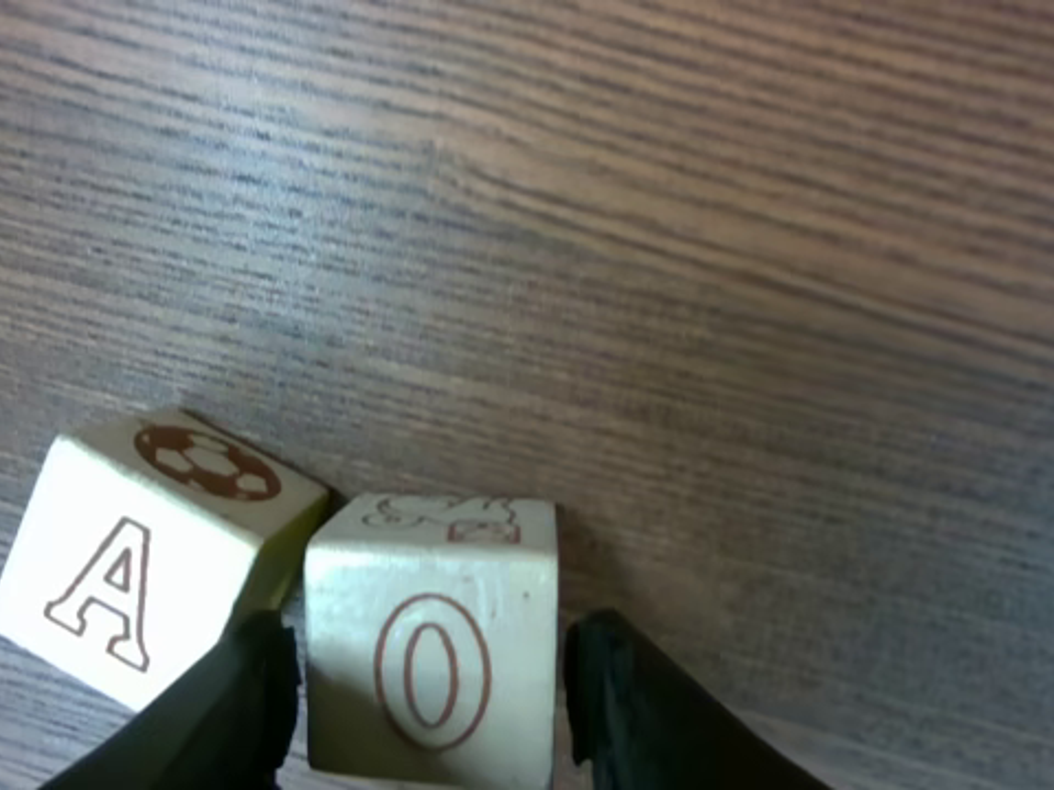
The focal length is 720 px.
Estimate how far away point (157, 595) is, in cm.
9.0
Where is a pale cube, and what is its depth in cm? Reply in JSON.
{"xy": [167, 525], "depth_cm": 8.9}
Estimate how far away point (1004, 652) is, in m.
0.103
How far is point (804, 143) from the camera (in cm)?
10.1
